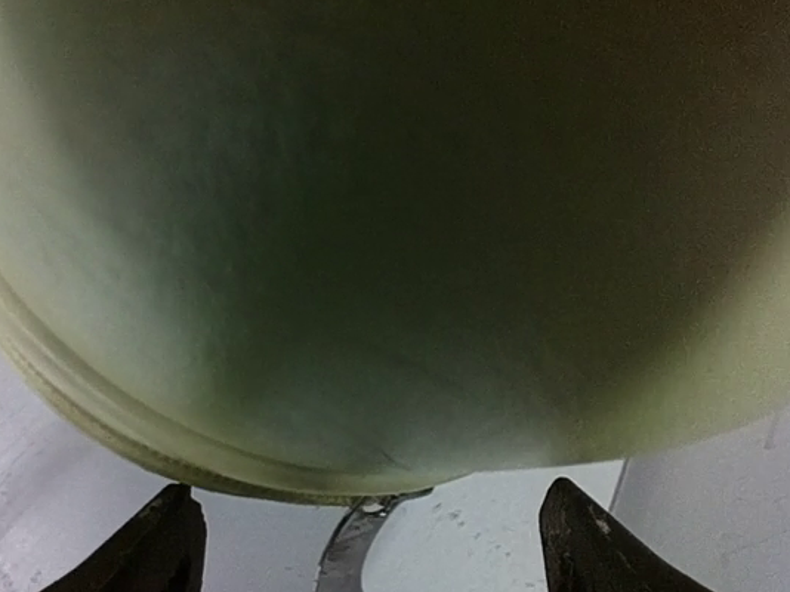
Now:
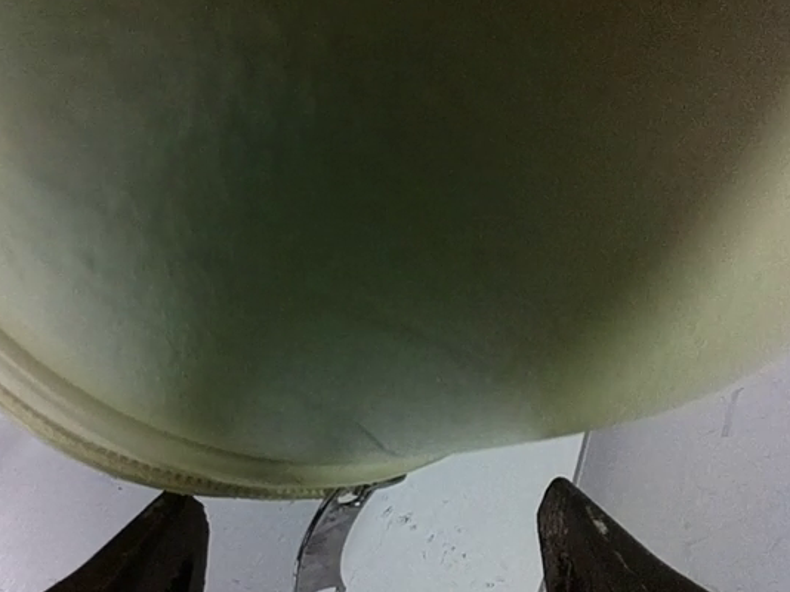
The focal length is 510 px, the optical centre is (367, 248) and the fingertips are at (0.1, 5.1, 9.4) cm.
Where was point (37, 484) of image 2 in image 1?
[99, 470]
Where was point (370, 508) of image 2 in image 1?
[396, 518]
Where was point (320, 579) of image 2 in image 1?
[340, 587]
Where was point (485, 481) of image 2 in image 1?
[518, 493]
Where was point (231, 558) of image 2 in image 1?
[259, 560]
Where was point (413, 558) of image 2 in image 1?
[441, 566]
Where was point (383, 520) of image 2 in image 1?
[411, 529]
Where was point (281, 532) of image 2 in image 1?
[308, 536]
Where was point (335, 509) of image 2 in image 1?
[360, 518]
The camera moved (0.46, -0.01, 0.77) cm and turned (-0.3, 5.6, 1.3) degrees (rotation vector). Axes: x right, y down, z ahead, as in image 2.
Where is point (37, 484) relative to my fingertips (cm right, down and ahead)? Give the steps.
Match in image 1: (99, 470)
Lens distortion: too large to triangulate
Depth ≈ 13.4 cm
Right of the camera ≈ -11.1 cm
Down from the camera ≈ 7.9 cm
From the fingertips = (right, down, depth) - fingertips = (-11.1, 7.9, 13.4) - (0.1, 5.1, 9.4) = (-11.2, 2.8, 4.0) cm
Would the fingertips close on that exact spot? no
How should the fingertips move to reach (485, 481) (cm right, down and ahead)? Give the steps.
Match in image 1: (518, 493)
Lens distortion: too large to triangulate
Depth ≈ 26.3 cm
Right of the camera ≈ 6.7 cm
Down from the camera ≈ 13.2 cm
From the fingertips = (right, down, depth) - fingertips = (6.7, 13.2, 26.3) - (0.1, 5.1, 9.4) = (6.6, 8.1, 16.9) cm
Would the fingertips close on that exact spot? no
